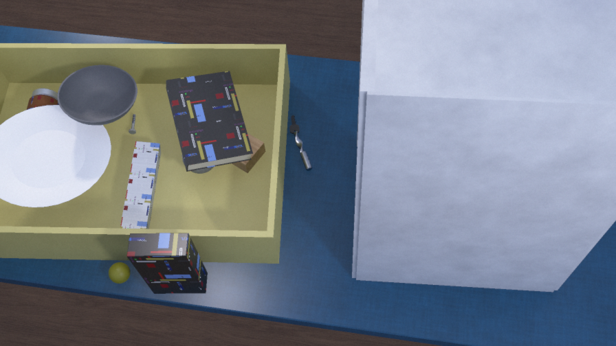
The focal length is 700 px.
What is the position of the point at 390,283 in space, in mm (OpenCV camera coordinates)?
(144, 194, 1227)

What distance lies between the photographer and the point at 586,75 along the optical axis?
2.395ft

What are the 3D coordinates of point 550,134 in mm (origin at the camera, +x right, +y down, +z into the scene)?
(266, -43, 769)

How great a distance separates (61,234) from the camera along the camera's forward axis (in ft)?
3.838

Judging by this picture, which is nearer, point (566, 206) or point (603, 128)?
point (603, 128)

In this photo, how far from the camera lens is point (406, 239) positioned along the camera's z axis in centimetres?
105.8

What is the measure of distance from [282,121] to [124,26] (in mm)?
1433

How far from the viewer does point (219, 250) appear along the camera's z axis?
47.48 inches

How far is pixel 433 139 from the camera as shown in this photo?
797mm

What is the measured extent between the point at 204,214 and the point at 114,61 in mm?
365

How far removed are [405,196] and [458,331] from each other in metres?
0.366

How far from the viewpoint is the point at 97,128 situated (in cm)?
133.2

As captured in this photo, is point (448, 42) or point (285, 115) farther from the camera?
point (285, 115)

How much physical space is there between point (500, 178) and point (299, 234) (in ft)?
1.622

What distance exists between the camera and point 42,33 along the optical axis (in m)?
1.529

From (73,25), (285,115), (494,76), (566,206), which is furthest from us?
(73,25)

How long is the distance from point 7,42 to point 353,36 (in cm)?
124.8

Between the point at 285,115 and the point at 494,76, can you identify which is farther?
the point at 285,115

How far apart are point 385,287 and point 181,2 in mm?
1680

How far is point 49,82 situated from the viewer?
1457mm

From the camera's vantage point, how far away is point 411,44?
758 millimetres

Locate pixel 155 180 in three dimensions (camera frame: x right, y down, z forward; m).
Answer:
(-0.288, 0.014, 1.324)

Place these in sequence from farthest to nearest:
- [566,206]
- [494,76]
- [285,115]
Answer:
[285,115] → [566,206] → [494,76]
